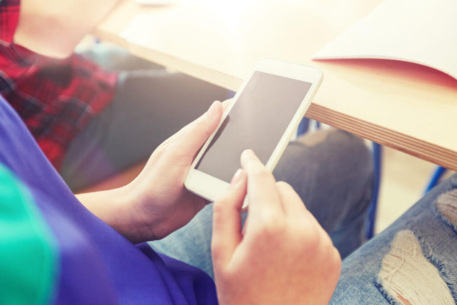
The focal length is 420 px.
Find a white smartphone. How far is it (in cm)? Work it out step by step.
Pixel: (254, 125)
Edges: (195, 193), (306, 65)
Span in pixels = sqrt((306 - 195)^2 + (193 - 65)^2) = 169 px
Physical span: about 12.5 cm
Depth = focal length * physical span / span in pixels = 420 * 12.5 / 169 = 31.1 cm
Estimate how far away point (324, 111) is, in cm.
29.7
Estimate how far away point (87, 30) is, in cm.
42.4
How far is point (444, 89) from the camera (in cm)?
29.0
